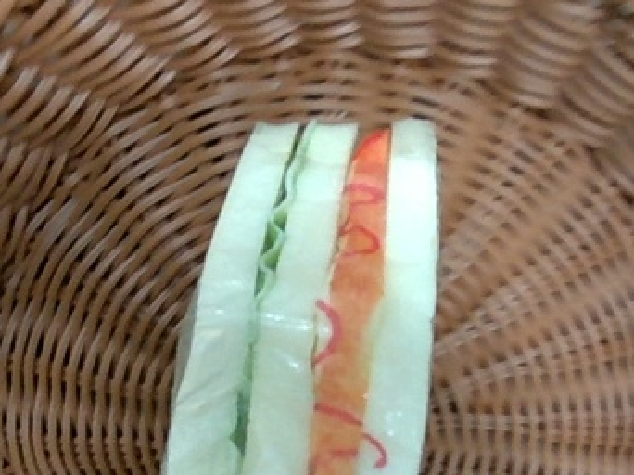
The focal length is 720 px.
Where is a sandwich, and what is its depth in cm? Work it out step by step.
Position in the image: (304, 427)
Endpoints: (170, 428), (421, 453)
Apparent size = sqrt((421 - 170)^2 + (453 - 428)^2) = 252 px
True size ≈ 4.7 cm
Depth = focal length * true size / apparent size = 720 * 4.7 / 252 = 13.4 cm
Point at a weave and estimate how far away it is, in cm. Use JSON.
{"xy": [612, 336], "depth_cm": 21.5}
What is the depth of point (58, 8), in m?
0.170
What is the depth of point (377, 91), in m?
0.206
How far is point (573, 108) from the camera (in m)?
0.197
